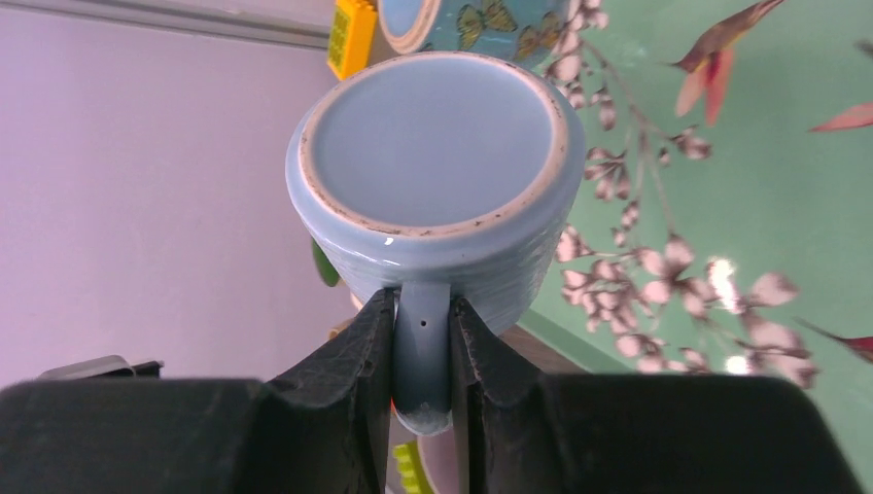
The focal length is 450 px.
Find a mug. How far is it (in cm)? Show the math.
Position in the image: (434, 160)
Edge pixels: (344, 279), (583, 161)
Span in the image = √((583 - 344)² + (279 - 161)²) = 267 px
Actual span ≈ 8.4 cm
Depth = focal length · actual span / span in the image = 450 · 8.4 / 267 = 14.2 cm
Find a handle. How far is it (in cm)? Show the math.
Position in the image: (419, 380)
Edge pixels: (421, 282), (421, 434)
Span in the image = 434 - 282 = 152 px
Actual span ≈ 4.4 cm
Depth = focal length · actual span / span in the image = 450 · 4.4 / 152 = 13.0 cm
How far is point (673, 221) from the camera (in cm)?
27.3
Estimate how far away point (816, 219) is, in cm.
21.4
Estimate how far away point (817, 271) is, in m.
0.216
